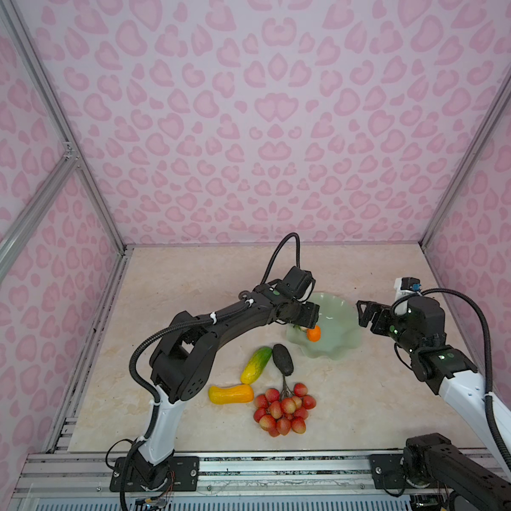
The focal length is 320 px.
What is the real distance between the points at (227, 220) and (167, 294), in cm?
34.4
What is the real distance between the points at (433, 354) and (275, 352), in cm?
42.8
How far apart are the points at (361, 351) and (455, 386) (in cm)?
42.3
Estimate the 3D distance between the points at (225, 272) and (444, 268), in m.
0.80
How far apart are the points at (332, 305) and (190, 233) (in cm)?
60.7
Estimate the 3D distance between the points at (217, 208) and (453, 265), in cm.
85.6
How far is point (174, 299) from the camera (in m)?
1.08
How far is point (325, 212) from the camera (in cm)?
116.5
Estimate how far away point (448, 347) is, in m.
0.62
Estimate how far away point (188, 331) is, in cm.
57.0
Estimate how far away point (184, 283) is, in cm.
111.9
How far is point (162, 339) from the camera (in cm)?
55.1
